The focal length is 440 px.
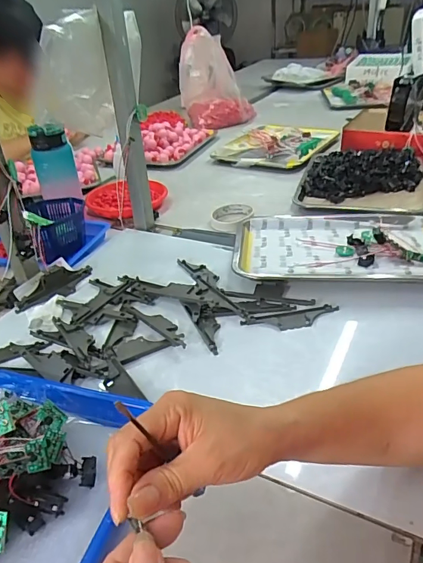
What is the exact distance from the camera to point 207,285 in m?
0.667

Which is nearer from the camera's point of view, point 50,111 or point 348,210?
point 50,111

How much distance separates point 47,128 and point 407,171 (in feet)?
2.476

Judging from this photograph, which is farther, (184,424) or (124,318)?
(124,318)

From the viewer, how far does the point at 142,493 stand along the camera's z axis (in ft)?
0.772

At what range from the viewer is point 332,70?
222.7 cm

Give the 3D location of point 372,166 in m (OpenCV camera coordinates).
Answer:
(0.349, -0.249, 0.975)

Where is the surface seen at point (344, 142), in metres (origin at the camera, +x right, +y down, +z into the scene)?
(0.339, -0.354, 1.142)

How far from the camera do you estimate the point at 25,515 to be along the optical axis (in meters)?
0.367

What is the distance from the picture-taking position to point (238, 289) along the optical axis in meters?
0.674

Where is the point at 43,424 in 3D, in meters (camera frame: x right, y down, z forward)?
(-0.163, 0.139, 0.416)

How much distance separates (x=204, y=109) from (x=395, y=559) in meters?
1.424

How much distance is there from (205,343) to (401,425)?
285 mm

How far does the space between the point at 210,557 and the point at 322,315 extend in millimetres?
352

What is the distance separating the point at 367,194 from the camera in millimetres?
942

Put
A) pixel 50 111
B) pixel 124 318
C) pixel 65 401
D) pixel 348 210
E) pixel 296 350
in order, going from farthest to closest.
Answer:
pixel 348 210
pixel 50 111
pixel 124 318
pixel 296 350
pixel 65 401

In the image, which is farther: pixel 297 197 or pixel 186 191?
pixel 186 191

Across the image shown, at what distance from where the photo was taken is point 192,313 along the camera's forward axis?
62.0cm

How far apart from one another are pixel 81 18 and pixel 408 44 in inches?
89.32

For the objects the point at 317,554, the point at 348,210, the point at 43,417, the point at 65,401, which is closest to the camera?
the point at 317,554

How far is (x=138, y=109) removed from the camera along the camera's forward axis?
30.62 inches

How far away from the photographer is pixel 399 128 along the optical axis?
1144 millimetres

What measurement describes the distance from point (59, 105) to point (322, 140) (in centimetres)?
82.0
